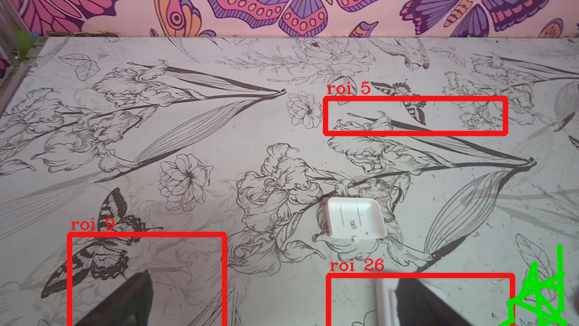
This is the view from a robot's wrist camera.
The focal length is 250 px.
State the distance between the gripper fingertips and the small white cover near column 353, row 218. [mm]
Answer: approximately 180 mm
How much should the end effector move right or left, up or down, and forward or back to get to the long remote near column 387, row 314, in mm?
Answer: right 91 mm, down 108 mm, forward 57 mm
